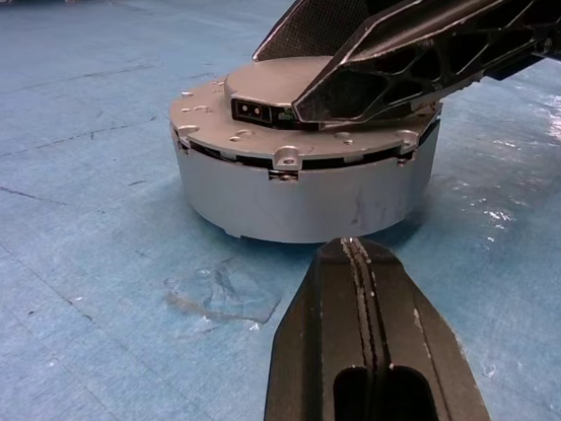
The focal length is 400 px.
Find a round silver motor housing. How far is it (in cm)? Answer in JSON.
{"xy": [290, 187], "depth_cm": 11.3}
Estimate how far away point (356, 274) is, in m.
0.077
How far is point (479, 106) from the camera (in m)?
0.260
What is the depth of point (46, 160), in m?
0.175
